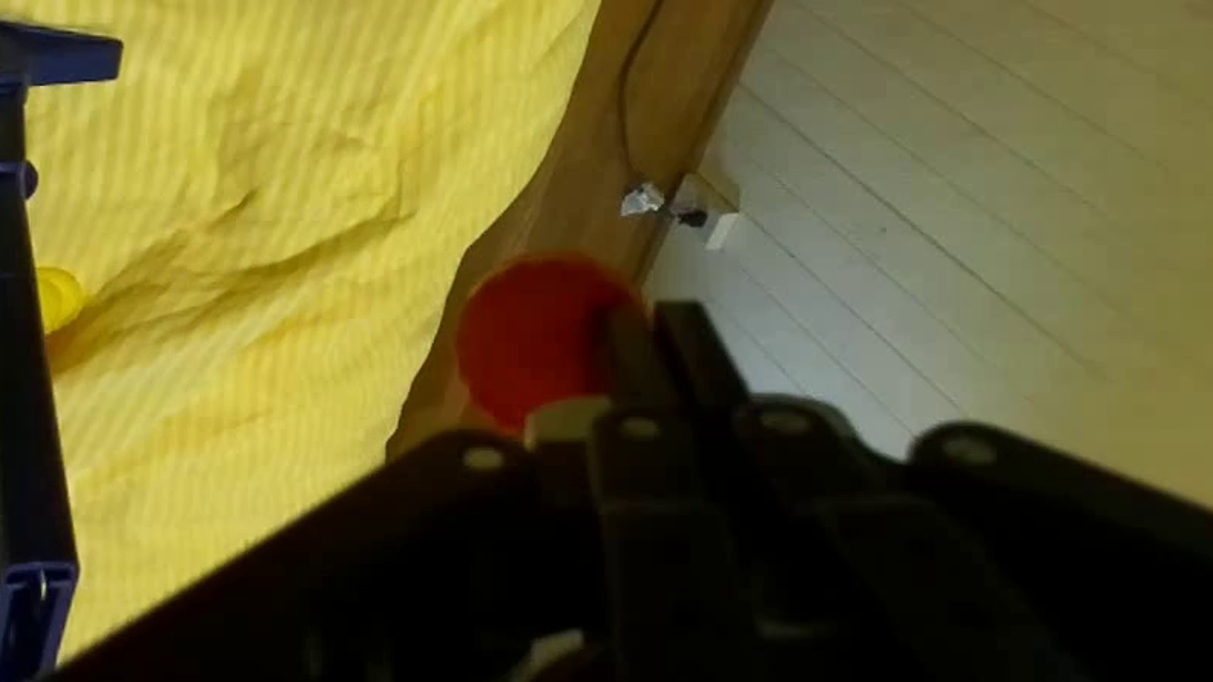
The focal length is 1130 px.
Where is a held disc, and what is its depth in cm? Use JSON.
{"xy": [535, 341], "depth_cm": 16.8}
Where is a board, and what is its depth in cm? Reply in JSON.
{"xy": [19, 403], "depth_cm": 28.0}
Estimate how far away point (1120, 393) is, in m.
1.333
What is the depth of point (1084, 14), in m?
1.333
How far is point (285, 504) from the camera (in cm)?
62.6
